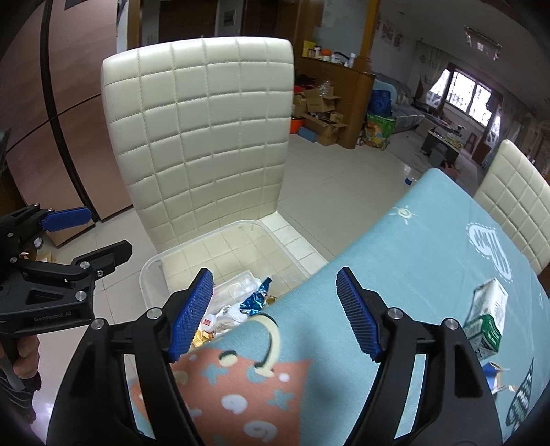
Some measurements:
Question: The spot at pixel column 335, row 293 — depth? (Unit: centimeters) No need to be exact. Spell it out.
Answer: Eighteen centimetres.

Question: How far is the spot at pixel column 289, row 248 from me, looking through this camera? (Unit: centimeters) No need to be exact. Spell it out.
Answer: Sixty centimetres.

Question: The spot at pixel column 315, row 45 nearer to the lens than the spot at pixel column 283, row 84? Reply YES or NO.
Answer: NO.

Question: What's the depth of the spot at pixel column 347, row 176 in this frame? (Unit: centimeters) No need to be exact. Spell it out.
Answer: One hundred seventy-two centimetres.

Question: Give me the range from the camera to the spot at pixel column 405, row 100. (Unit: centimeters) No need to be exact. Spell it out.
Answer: Three hundred fifty centimetres.

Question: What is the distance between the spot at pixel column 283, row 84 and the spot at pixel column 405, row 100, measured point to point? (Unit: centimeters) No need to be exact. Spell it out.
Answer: Four hundred eighty-nine centimetres.

